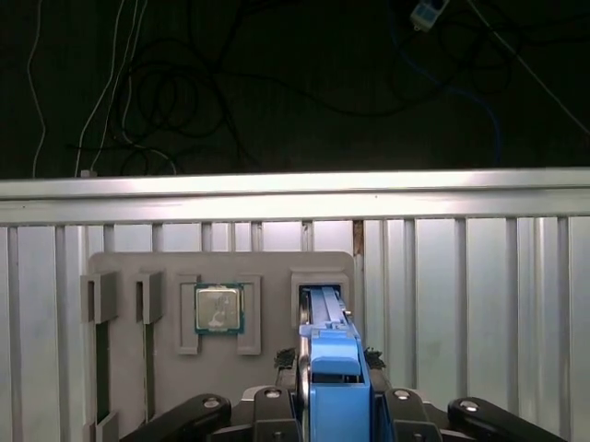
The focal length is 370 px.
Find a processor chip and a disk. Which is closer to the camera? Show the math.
Processor chip: pixel (218, 307), depth ~ 26.8 cm
Disk: pixel (334, 365), depth ~ 13.2 cm
Depths: 13.2 < 26.8
Answer: disk
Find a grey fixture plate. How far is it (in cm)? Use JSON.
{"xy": [266, 275], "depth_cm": 27.9}
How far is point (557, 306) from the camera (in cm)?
28.3
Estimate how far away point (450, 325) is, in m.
0.285
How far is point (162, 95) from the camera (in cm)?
112.8
